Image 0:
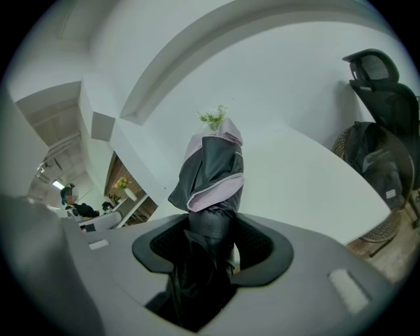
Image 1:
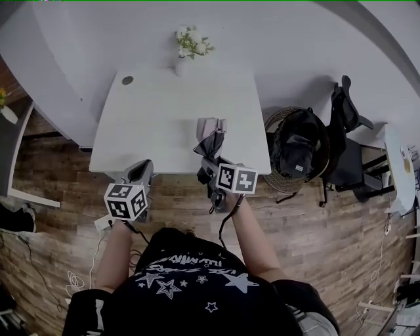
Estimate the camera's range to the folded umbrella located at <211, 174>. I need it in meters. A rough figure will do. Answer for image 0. roughly 0.10 m
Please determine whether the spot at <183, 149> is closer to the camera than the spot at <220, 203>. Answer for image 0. no
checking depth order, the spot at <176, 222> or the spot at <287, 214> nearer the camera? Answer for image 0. the spot at <176, 222>
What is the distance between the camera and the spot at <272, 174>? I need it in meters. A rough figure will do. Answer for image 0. roughly 0.28 m
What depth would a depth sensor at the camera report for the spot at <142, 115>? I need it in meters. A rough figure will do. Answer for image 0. roughly 0.71 m
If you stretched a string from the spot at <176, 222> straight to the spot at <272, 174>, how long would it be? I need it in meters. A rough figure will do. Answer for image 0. roughly 0.30 m
